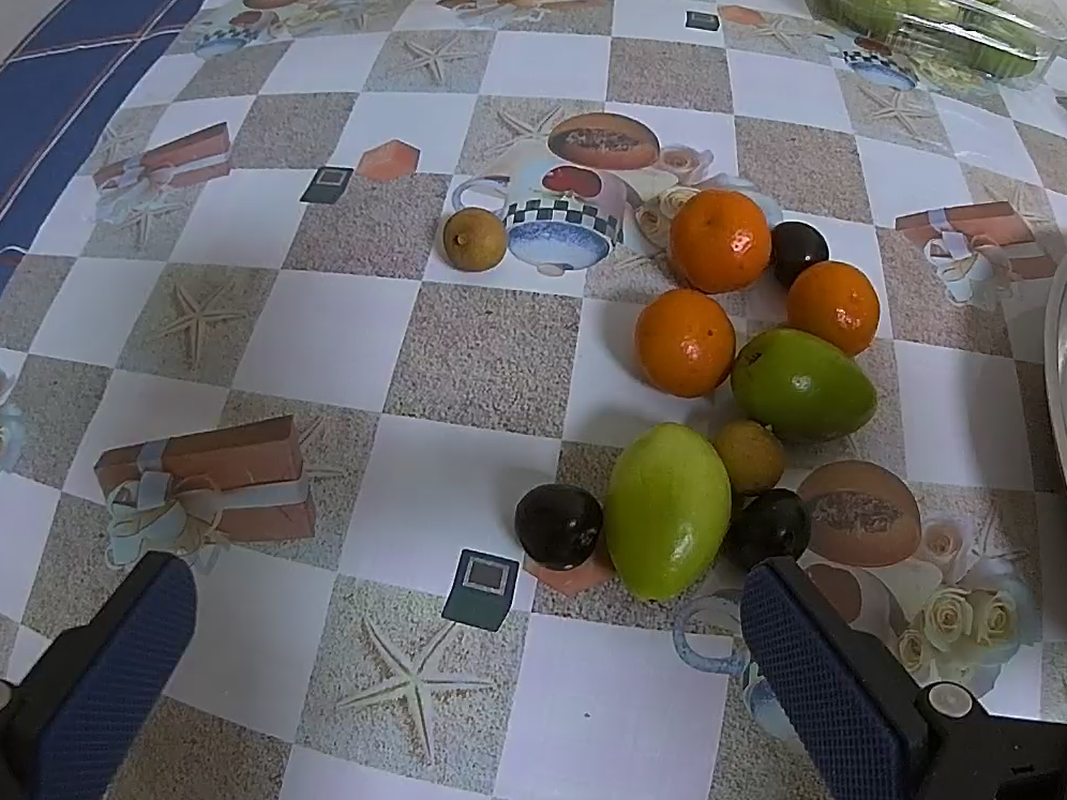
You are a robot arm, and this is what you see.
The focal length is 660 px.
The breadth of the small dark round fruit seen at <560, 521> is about 1.0in.
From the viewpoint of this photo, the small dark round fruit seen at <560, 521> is 7.6in away.
